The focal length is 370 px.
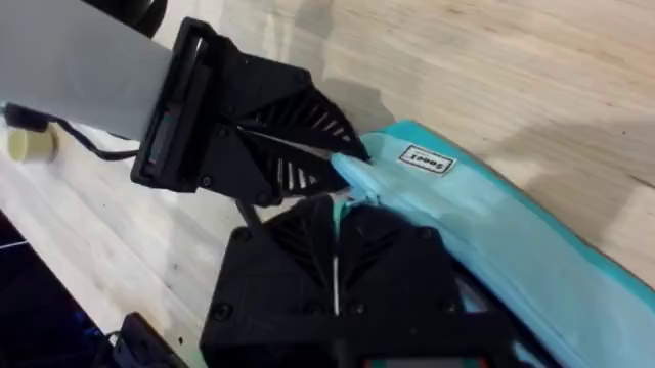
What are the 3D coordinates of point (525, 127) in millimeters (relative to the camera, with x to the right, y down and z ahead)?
(132, -35, 256)

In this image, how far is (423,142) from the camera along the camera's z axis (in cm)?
26.0

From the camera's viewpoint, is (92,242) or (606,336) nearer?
(606,336)

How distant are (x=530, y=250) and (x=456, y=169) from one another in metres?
0.067

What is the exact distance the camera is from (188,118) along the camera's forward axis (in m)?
0.206

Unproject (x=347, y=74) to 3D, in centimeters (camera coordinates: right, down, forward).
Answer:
(1.3, -8.9, 31.8)

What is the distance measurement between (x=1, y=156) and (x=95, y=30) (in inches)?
24.02

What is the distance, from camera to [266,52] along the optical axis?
357mm

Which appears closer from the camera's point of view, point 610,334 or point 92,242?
point 610,334

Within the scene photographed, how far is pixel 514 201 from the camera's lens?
23.0cm

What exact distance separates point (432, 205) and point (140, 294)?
395mm

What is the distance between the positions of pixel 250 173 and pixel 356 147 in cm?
6.7

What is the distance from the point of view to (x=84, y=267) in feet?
1.660

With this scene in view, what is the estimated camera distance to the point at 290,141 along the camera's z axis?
22.8cm

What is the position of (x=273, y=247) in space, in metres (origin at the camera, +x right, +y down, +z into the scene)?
(-0.021, 0.026, 0.138)

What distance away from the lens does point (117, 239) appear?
471 mm

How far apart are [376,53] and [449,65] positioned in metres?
0.061

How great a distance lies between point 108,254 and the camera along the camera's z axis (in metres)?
0.480

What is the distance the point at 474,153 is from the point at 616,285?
11.5 centimetres

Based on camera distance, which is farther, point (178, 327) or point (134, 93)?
point (178, 327)

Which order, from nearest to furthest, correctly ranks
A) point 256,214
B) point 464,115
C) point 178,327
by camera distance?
point 464,115, point 256,214, point 178,327

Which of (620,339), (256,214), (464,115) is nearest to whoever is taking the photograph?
(620,339)

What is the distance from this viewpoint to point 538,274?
199 millimetres
